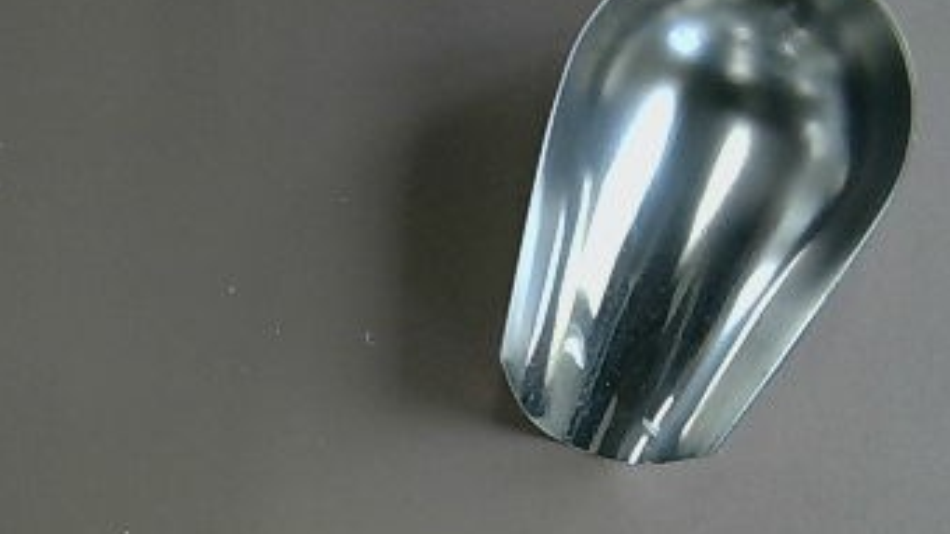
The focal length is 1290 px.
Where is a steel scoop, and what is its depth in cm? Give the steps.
Position in the image: (727, 138)
Opposite edges: (569, 62), (901, 162)
Apparent span = √((901 - 569)² + (162 - 62)²) = 347 px
Real span ≈ 9.6 cm
Depth = focal length · real span / apparent span = 1290 · 9.6 / 347 = 35.7 cm
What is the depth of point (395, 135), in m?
0.397
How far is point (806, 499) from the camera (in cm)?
39.5
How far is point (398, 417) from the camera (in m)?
0.393
